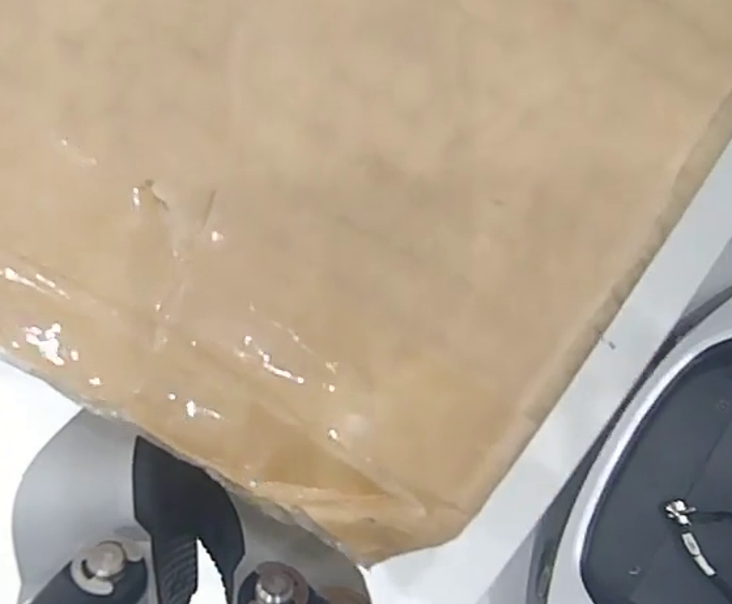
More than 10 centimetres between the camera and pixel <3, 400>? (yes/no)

Yes.

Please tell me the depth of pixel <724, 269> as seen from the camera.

The distance from the camera to pixel <724, 269> is 88.5 centimetres.

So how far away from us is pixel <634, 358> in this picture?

The z-distance from the camera to pixel <634, 358> is 27.7 centimetres.

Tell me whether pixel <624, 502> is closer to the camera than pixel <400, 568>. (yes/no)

No.

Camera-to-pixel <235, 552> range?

Pixel <235, 552> is at a depth of 9.6 centimetres.

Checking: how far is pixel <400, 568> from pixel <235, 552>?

The Euclidean distance from pixel <400, 568> to pixel <235, 552> measures 18.9 centimetres.

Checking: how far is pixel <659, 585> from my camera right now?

Along the camera's viewing axis, pixel <659, 585> is 60.1 centimetres out.

